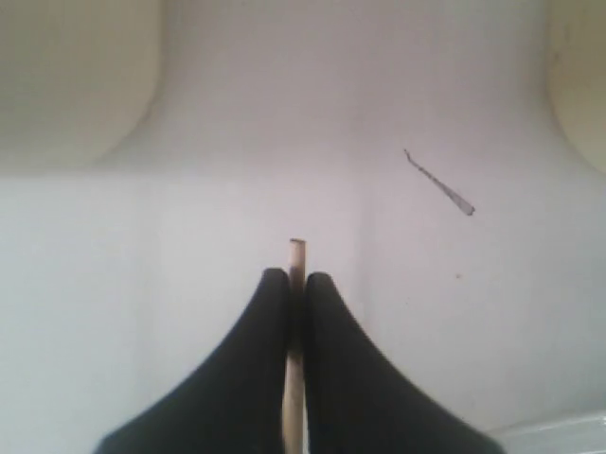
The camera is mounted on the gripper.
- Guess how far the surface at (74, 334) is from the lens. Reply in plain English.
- The surface at (74, 334) is at a depth of 0.188m.
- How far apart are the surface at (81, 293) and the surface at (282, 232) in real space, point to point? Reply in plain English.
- Going straight from the surface at (81, 293) to the surface at (282, 232) covers 0.084m.
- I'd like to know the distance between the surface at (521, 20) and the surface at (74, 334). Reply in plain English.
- Measured point to point, the surface at (521, 20) and the surface at (74, 334) are 0.230m apart.
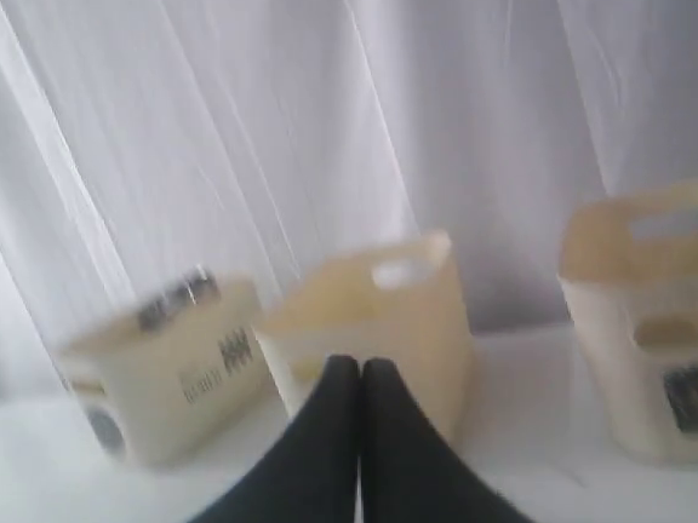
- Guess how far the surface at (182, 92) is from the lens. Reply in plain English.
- The surface at (182, 92) is at a depth of 0.889m.
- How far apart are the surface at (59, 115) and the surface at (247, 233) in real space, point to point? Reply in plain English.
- Going straight from the surface at (59, 115) to the surface at (247, 233) covers 0.368m.
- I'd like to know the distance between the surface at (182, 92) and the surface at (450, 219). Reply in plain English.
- Measured point to point, the surface at (182, 92) and the surface at (450, 219) are 0.439m apart.
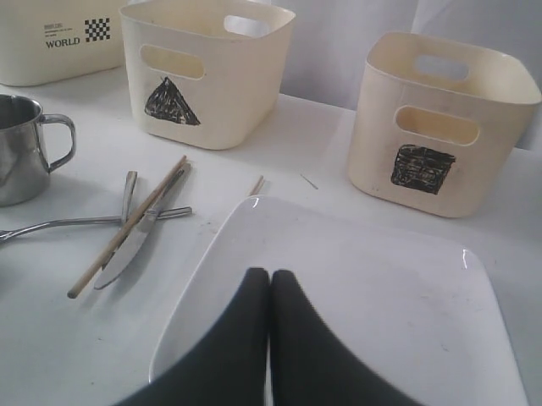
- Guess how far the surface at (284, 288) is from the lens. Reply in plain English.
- The surface at (284, 288) is at a depth of 0.102m.
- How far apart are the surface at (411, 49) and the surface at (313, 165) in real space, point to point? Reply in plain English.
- Going straight from the surface at (411, 49) to the surface at (313, 165) covers 0.205m.
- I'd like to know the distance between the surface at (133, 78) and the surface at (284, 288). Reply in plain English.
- Measured point to point, the surface at (133, 78) and the surface at (284, 288) are 0.480m apart.
